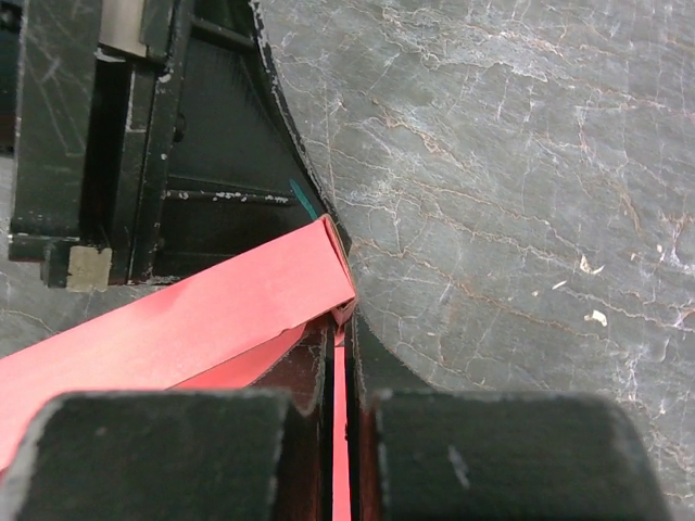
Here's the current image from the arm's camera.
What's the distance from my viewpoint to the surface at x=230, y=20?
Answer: 0.099 metres
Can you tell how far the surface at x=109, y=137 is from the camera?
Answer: 0.090 metres
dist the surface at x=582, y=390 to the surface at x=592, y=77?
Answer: 0.169 metres
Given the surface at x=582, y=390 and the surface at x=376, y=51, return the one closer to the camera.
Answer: The surface at x=582, y=390
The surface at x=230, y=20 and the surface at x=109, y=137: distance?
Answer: 0.039 metres
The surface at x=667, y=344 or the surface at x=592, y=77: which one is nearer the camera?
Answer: The surface at x=667, y=344
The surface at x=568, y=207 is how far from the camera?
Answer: 0.209 metres
